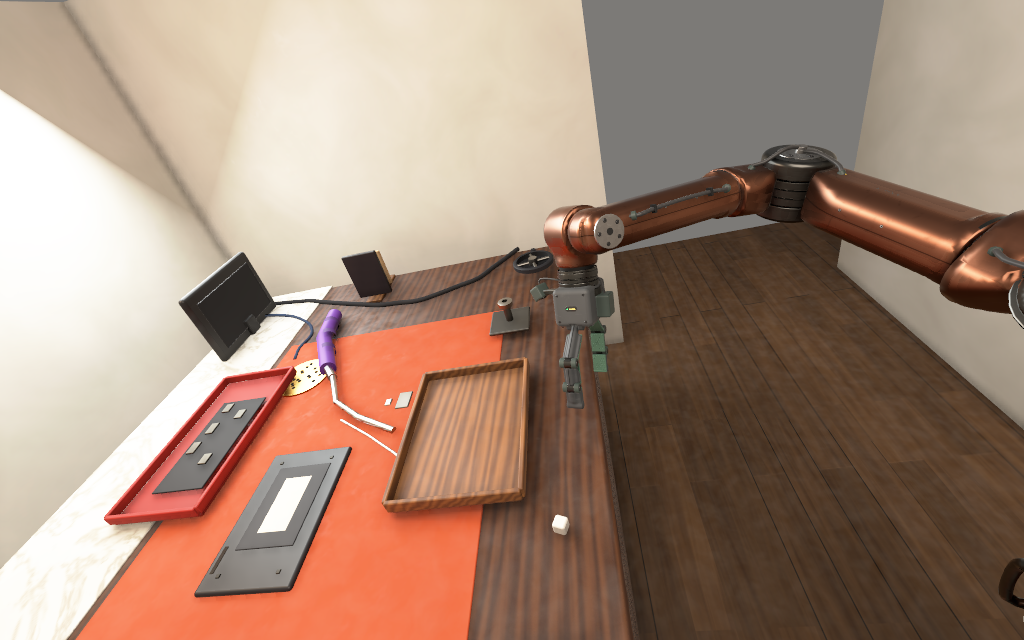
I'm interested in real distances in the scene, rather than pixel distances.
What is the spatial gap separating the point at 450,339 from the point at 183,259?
1.33 meters

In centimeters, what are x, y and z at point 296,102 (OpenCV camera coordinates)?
(-79.6, -80.4, 168.1)

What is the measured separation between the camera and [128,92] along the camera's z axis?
169.3cm

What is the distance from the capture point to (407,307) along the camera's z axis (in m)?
1.49

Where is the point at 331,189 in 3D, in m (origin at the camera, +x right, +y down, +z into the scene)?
(-0.739, -0.534, 1.862)

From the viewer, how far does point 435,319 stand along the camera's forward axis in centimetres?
137.9

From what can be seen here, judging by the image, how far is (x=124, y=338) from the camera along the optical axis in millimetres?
1560

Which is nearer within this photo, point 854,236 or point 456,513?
point 854,236

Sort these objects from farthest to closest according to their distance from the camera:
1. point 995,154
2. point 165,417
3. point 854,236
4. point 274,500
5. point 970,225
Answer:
point 995,154 → point 165,417 → point 274,500 → point 854,236 → point 970,225

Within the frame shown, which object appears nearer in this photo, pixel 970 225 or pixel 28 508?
pixel 970 225

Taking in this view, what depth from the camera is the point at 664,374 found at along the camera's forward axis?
197.5 cm

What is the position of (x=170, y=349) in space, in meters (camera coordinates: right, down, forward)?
(-1.292, 0.112, 1.721)

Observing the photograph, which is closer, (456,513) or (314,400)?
(456,513)

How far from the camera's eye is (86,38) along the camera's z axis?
1.60 metres

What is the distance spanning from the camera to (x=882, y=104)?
179.9 cm

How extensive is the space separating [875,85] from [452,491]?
7.330 ft

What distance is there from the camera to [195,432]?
116.3 centimetres

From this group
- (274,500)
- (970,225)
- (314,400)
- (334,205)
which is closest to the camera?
(970,225)

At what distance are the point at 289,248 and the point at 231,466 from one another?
1.25 metres

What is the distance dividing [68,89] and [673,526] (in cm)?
243.4

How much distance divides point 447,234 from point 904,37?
1.83 meters

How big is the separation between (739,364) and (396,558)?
5.419 feet

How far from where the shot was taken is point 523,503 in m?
0.79
